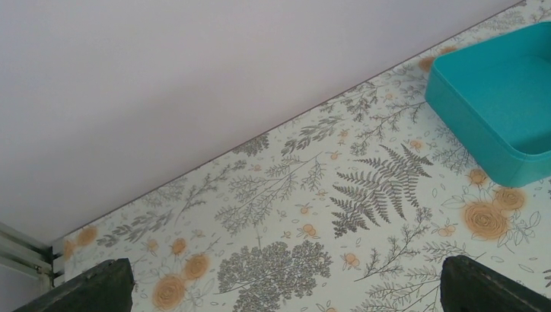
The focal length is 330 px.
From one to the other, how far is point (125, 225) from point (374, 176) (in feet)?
1.108

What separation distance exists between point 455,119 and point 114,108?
0.414m

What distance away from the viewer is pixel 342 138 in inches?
18.15

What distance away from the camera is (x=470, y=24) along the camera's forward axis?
0.550 metres

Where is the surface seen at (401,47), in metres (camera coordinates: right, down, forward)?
(0.198, -0.170, 0.515)

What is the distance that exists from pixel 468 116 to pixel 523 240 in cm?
14.6

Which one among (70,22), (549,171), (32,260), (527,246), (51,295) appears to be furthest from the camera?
(32,260)

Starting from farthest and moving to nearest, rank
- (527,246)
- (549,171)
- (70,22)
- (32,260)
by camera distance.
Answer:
(32,260) > (549,171) > (527,246) > (70,22)

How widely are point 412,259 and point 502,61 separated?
0.332m

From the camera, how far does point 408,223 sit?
14.57 inches

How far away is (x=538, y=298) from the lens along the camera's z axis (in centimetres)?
6.4

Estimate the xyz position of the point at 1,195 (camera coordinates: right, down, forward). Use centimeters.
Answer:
(-32.7, 4.7, 39.1)

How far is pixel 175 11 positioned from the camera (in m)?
0.336

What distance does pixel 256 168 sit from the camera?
18.13 inches

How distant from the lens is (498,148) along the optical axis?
0.352 metres

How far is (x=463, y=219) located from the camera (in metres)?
0.360

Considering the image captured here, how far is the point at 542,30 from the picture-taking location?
441 millimetres

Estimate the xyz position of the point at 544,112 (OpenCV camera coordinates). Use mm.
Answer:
(348, -57, 419)

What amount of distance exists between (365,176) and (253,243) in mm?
163

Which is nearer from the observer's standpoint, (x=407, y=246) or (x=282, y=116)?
(x=407, y=246)

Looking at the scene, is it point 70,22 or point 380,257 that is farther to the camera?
point 380,257

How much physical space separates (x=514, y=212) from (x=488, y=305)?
35.4 centimetres

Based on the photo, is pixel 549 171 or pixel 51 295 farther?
pixel 549 171
